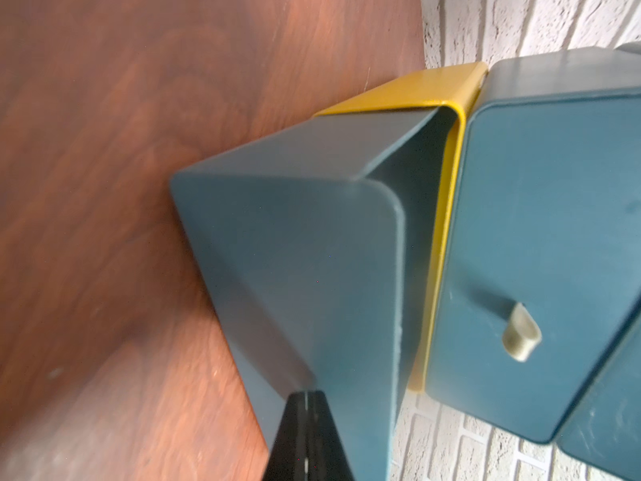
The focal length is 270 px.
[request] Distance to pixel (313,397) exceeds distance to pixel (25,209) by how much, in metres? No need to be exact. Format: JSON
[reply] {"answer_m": 0.03}
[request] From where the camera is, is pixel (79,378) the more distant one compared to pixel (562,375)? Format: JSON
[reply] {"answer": false}
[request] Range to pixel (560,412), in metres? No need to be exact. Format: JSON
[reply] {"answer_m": 0.15}
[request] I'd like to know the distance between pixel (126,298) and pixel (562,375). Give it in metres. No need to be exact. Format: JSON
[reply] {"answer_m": 0.19}
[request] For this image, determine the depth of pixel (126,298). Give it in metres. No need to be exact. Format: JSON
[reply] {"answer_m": 0.08}
